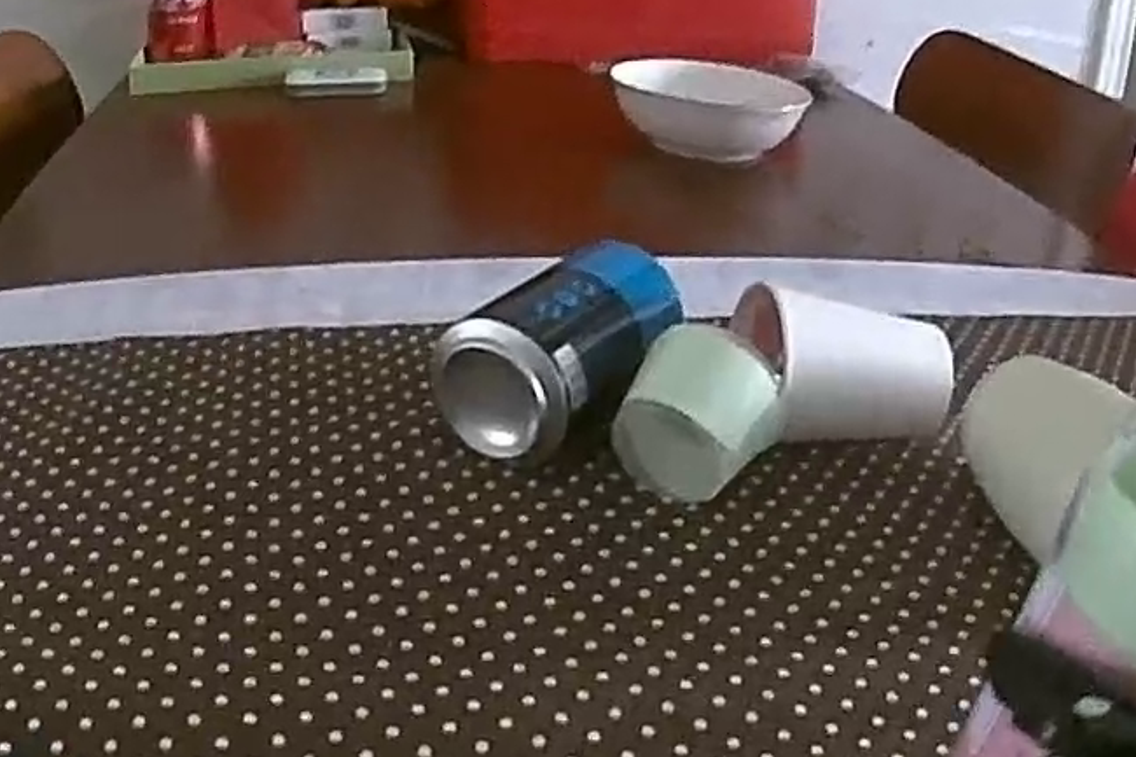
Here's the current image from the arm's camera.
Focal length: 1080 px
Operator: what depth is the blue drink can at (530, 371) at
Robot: About 41.7 centimeters.
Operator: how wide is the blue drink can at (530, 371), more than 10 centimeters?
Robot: No.
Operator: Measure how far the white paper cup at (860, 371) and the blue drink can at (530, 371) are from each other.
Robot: Roughly 14.5 centimeters in a straight line.
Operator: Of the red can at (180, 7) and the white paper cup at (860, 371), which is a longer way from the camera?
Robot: That's the red can.
